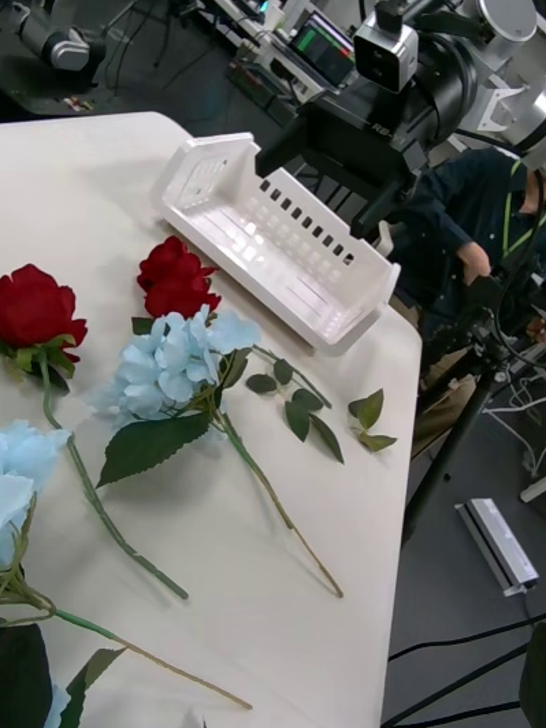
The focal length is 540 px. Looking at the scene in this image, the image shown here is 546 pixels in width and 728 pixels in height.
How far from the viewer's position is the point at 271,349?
0.75 metres

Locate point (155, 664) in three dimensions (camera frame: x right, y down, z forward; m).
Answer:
(-0.083, 0.212, 0.373)

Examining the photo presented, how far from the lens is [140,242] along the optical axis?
73.7 centimetres

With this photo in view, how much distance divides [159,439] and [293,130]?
11.00 inches

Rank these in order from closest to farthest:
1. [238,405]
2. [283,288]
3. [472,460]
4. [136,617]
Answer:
[136,617]
[238,405]
[283,288]
[472,460]

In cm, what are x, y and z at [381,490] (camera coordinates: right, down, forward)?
(13.9, 16.3, 68.3)

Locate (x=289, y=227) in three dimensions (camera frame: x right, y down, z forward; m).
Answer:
(0.030, -0.245, 0.970)

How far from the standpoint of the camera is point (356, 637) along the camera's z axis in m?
0.50

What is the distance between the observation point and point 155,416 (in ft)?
1.51

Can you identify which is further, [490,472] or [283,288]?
[490,472]

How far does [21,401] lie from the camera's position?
45.5 cm

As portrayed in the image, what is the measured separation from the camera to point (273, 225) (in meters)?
0.97

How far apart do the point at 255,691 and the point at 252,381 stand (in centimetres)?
35.1

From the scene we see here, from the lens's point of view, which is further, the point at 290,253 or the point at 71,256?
the point at 290,253

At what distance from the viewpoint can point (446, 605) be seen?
71.84 inches

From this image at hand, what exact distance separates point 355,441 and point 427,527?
152.9cm

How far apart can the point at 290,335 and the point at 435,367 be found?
635mm

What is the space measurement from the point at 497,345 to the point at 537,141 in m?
0.69

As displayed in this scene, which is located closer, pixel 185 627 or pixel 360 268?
pixel 185 627

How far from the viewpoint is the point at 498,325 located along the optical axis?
1.13 meters

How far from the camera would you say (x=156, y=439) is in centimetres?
43.0

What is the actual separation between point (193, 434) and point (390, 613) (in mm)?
296

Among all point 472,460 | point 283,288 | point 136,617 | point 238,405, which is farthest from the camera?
point 472,460
